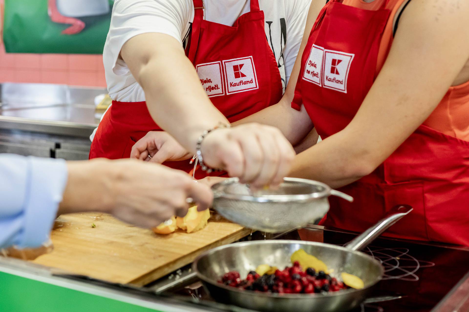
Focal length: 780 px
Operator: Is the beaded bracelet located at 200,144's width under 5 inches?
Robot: yes
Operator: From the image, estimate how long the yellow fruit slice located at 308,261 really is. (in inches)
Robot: About 2.4 inches.
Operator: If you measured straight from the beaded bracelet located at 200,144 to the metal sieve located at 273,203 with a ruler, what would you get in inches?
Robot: About 6.3 inches, straight-line.
